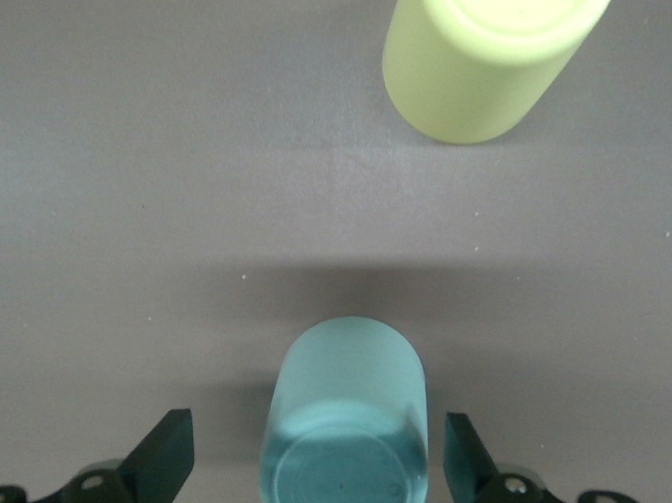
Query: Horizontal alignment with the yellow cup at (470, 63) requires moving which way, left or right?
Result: For the yellow cup at (470, 63), it's right.
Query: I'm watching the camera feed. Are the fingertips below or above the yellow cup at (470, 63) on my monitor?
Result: The fingertips appear below the yellow cup at (470, 63) in the image.
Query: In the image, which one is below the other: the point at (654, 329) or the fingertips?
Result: The fingertips appear below the point at (654, 329) in the image.
